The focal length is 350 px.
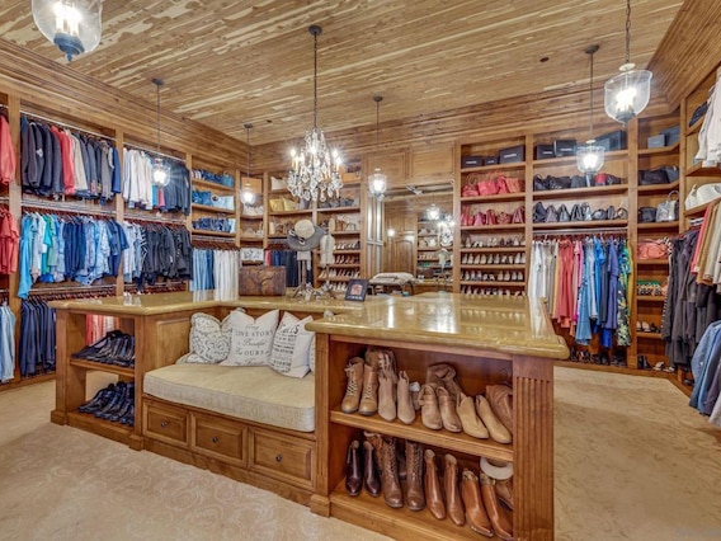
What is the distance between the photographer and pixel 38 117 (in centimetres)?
360

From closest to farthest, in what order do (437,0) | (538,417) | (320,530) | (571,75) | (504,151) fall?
(538,417) → (320,530) → (437,0) → (571,75) → (504,151)

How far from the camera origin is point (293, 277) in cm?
582

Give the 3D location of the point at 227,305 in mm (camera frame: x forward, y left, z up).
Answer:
(2409, 918, -242)

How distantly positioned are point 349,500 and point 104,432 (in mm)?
1741

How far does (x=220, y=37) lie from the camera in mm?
3094

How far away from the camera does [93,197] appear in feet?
13.1

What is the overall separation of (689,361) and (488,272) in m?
2.17

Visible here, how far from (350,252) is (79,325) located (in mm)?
3563

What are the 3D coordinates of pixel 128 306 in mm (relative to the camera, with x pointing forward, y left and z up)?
(2090, 1387, -216)

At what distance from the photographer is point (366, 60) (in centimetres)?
342

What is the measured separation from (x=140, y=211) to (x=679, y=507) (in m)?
5.69

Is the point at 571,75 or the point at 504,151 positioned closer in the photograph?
the point at 571,75

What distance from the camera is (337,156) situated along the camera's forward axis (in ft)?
11.0

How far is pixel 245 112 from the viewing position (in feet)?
15.3

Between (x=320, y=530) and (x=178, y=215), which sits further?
(x=178, y=215)

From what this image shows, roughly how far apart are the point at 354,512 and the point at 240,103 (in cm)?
456

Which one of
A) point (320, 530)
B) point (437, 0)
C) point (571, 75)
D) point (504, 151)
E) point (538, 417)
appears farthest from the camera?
point (504, 151)

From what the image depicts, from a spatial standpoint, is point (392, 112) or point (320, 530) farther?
point (392, 112)

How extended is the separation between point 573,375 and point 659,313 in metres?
1.28

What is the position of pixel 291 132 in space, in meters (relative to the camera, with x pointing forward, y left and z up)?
(5.41, 1.08, 2.15)

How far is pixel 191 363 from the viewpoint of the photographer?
2.21 m

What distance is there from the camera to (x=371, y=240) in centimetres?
538
